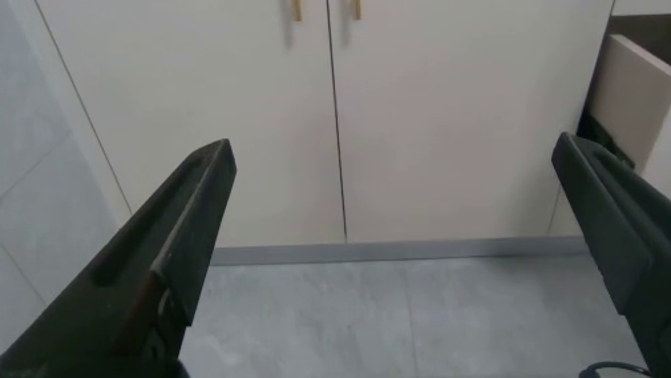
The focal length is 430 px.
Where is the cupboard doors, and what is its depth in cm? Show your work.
Pixel: (473, 72)
Opposite edges: (336, 83), (586, 83)
Apparent size = 586 - 336 = 250 px
Real size: about 40.4 cm
Distance = focal length * real size / apparent size = 430 * 40.4 / 250 = 69.5 cm
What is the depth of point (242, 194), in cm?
82.0
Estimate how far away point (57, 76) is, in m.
0.667
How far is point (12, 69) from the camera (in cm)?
60.5
